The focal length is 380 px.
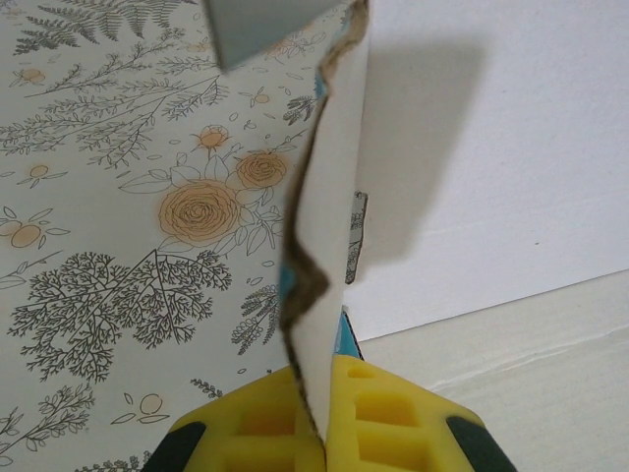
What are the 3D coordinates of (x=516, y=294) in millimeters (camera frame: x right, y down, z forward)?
(87, 25, 168)

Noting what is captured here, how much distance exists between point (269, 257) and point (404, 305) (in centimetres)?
6.6

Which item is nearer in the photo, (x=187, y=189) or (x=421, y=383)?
(x=421, y=383)

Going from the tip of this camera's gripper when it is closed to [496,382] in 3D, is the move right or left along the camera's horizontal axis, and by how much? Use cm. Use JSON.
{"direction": "right", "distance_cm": 6.9}

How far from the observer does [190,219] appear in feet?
0.612

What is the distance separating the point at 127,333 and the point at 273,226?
0.258ft

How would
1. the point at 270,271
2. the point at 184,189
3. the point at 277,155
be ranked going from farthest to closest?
the point at 277,155
the point at 184,189
the point at 270,271

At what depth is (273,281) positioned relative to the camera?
0.560ft

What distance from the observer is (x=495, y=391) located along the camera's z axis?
14.8 centimetres

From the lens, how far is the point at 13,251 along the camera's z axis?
0.169 m

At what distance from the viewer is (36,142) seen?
0.687 feet

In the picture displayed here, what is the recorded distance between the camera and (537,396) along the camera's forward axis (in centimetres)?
14.8

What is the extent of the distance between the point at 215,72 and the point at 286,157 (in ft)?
0.319

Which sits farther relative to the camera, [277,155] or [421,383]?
[277,155]

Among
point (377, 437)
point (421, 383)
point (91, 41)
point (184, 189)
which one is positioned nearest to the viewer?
point (377, 437)

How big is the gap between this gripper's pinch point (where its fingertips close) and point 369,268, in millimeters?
43

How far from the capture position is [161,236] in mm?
180

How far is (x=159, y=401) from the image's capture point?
5.41 inches

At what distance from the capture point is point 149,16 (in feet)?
0.987

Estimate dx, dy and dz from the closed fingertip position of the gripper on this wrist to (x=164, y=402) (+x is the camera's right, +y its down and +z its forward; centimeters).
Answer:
(-5.7, 2.6, 4.4)

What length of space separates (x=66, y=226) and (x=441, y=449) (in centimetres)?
18.7

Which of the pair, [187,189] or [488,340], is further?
[187,189]

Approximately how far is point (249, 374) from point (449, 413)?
97mm

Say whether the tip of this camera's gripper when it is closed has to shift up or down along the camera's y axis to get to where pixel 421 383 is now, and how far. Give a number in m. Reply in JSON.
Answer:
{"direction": "down", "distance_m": 0.022}

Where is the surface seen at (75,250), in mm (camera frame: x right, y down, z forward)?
(-110, 6, 172)

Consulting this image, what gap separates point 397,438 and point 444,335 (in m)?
0.109

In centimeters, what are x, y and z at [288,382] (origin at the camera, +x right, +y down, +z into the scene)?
(-0.6, 3.0, 7.8)
